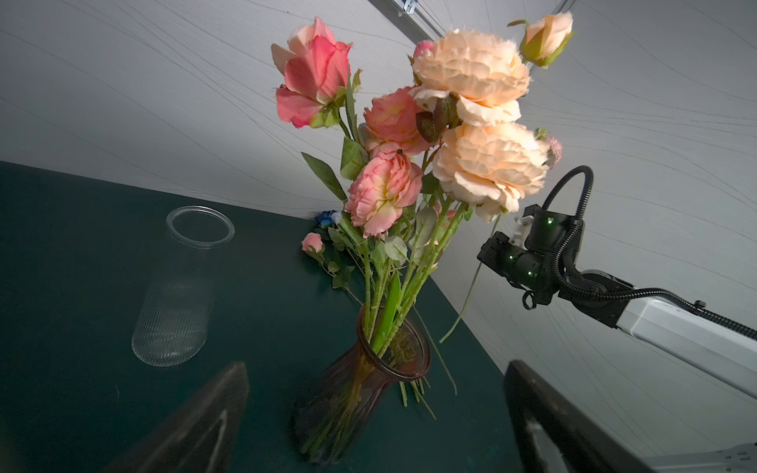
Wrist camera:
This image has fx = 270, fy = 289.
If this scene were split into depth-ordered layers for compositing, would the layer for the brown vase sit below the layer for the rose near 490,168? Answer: yes
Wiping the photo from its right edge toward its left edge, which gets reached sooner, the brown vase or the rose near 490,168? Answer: the rose
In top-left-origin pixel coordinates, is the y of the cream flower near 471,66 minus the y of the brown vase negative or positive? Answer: negative
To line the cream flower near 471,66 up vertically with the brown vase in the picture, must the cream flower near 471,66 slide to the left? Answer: yes
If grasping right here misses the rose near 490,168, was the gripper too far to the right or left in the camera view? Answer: left
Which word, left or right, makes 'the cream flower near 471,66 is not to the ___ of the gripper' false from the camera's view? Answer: right
